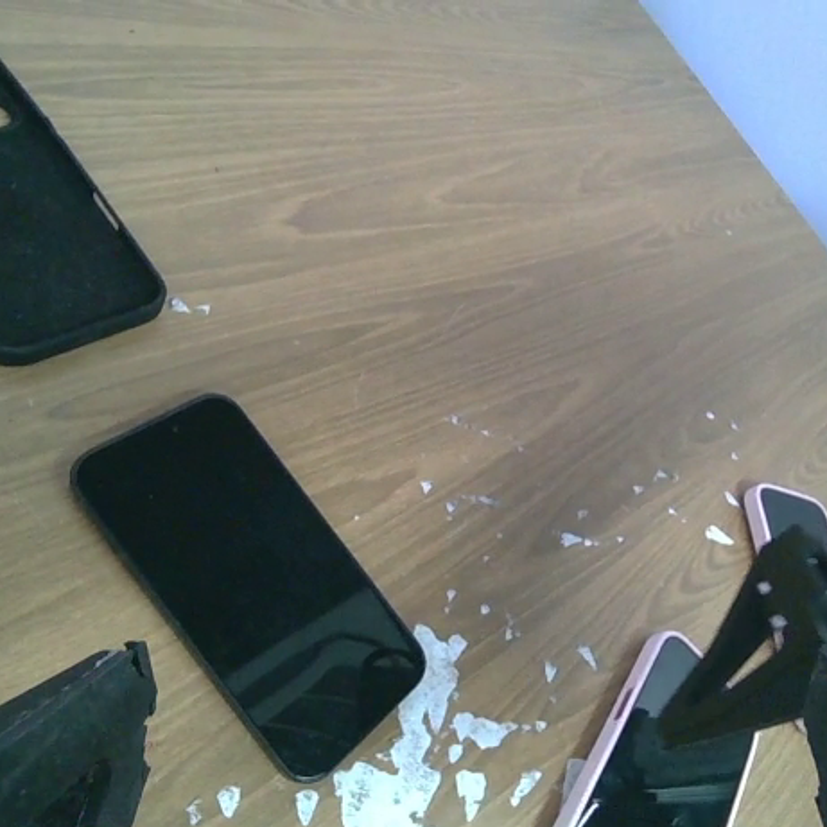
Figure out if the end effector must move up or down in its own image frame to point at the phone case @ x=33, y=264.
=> up
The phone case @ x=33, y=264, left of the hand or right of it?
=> left
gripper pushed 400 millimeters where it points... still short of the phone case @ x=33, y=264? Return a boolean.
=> false
